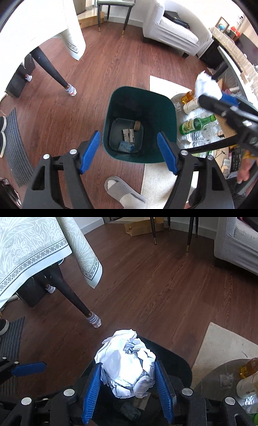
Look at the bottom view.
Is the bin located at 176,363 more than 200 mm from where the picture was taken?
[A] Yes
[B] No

A

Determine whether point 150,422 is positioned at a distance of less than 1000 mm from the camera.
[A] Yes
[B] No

A

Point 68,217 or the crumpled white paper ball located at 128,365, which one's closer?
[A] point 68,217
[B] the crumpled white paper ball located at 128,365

B

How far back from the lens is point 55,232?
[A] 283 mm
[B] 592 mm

A

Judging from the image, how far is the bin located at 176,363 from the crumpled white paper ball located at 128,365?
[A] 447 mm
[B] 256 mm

B

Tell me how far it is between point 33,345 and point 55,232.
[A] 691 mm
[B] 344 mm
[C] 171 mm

A

